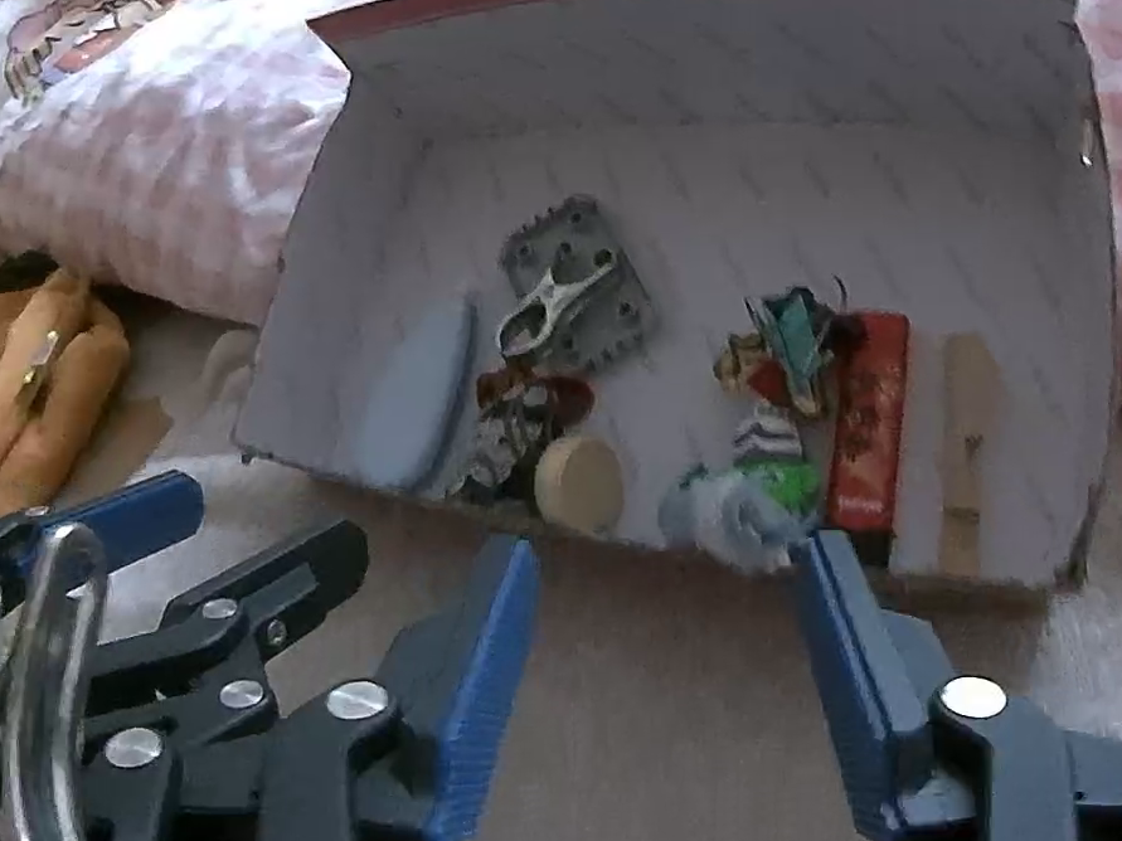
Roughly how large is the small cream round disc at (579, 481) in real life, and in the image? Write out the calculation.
True size ≈ 3.0 cm
Endpoints: (579, 434), (579, 531)
Size in the image = 531 − 434 = 97 px
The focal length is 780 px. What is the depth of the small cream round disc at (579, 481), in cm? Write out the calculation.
Distance = focal length × true size ÷ size in the image = 780 × 3.0 ÷ 97 = 24.1 cm
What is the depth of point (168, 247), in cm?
35.8
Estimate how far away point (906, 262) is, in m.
0.247
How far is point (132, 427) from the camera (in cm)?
36.4
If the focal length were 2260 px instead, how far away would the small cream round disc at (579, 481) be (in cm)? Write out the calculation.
Distance = focal length × true size ÷ size in the image = 2260 × 3.0 ÷ 97 = 69.9 cm
